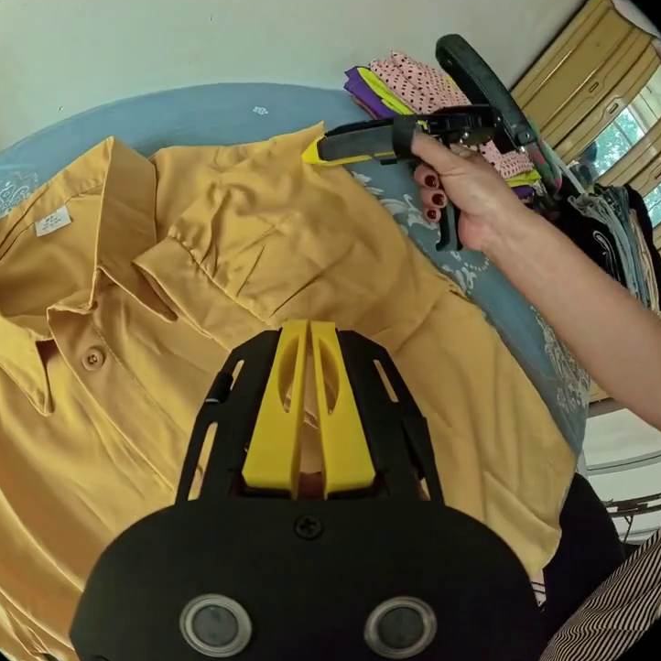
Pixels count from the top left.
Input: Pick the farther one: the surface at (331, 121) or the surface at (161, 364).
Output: Probably the surface at (331, 121).
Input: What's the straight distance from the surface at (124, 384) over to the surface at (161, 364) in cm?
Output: ~3.1 cm
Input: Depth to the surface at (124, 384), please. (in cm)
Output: It's 13.7 cm away.
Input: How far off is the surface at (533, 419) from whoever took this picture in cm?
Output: The camera is 28.5 cm from the surface at (533, 419).
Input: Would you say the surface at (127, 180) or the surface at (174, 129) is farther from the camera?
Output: The surface at (174, 129).
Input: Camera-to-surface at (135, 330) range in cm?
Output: 15.0 cm or so.
